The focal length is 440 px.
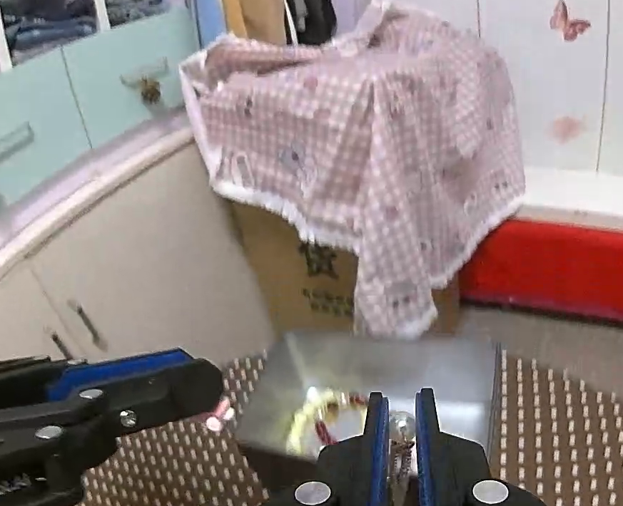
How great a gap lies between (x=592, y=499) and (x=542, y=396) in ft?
0.29

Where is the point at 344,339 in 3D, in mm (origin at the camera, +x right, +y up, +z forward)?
(21, -56, 283)

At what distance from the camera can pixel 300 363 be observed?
308 mm

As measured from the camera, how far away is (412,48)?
102.0cm

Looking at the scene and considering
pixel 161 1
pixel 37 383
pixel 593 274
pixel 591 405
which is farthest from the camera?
pixel 593 274

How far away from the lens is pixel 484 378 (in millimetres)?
259

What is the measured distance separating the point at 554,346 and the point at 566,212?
0.41 meters

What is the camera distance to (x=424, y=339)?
25.9 centimetres

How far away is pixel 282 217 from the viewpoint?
3.277 feet

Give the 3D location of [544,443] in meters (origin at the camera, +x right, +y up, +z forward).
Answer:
(0.149, -0.124, 0.238)

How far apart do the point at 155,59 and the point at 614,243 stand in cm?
123.6

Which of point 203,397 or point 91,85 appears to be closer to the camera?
point 203,397

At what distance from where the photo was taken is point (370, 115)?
0.72 meters

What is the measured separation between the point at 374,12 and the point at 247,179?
0.68 m

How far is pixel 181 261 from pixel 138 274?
123mm

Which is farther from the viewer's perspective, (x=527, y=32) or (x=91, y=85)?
(x=527, y=32)

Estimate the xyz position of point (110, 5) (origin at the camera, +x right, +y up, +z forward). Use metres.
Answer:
(-0.494, 0.580, 0.837)

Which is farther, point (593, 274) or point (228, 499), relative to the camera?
point (593, 274)

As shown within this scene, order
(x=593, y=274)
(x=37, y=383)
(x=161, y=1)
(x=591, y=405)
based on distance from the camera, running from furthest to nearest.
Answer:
1. (x=593, y=274)
2. (x=161, y=1)
3. (x=591, y=405)
4. (x=37, y=383)

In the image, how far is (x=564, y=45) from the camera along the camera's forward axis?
3.499 ft

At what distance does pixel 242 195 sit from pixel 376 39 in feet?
2.23

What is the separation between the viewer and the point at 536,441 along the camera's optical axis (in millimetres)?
241

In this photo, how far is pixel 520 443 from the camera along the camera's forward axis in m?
0.24
